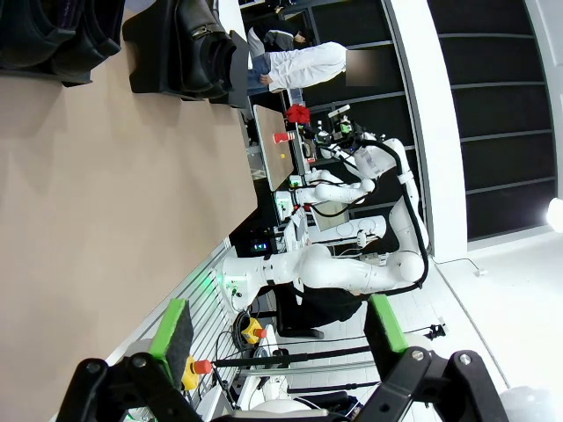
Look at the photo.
Prompt: I'm checking: the spot at (307, 345) further than 5 meters from the camera?
1) No 2) Yes
Response: 1

Prompt: How far away from the viewer does the spot at (273, 280) sit?
1) 1.11 meters 2) 1.73 meters
Response: 1

Prompt: I want to know how far the spot at (477, 302) is from the camera.
1) 1.98 meters 2) 4.09 meters 3) 2.85 meters
Response: 3

Prompt: Camera-to-spot at (309, 31) range?
1) 3.73 meters 2) 7.36 meters 3) 14.55 meters
Response: 1

Prompt: The spot at (257, 396) closer than 1.7 meters to the lens?
1) Yes 2) No
Response: 1

Prompt: Between the spot at (273, 280) and the spot at (257, 396), how far is it?
1) 0.18 meters 2) 0.29 meters 3) 0.11 meters 4) 0.48 meters
Response: 4

Prompt: Can you tell how far the spot at (514, 27) is from the camera?
1) 12.11 meters 2) 5.87 meters 3) 24.96 meters 4) 2.85 meters
Response: 4

